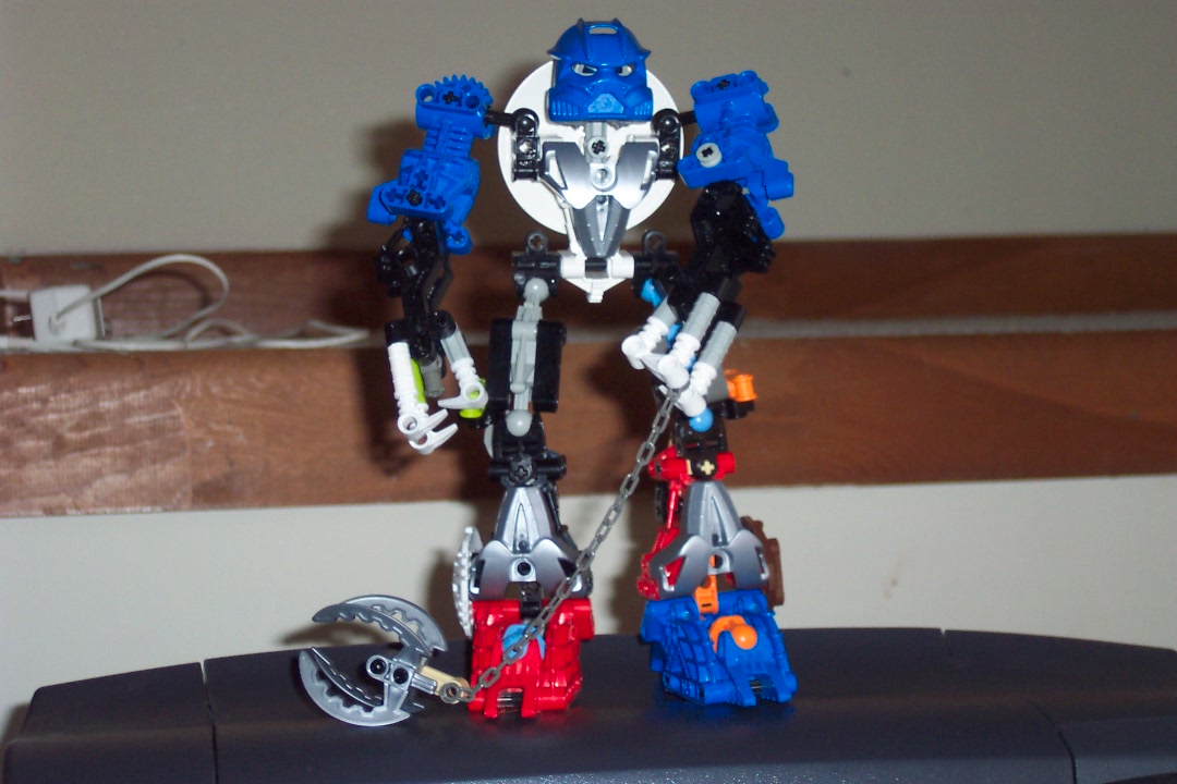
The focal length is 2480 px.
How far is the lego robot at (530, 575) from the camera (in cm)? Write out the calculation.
Opposite edges: (565, 30), (565, 710)
True span ≈ 22.8 cm
Span in the image = 710 - 30 = 680 px
Distance from the camera = focal length × true span / span in the image = 2480 × 22.8 / 680 = 83.2 cm
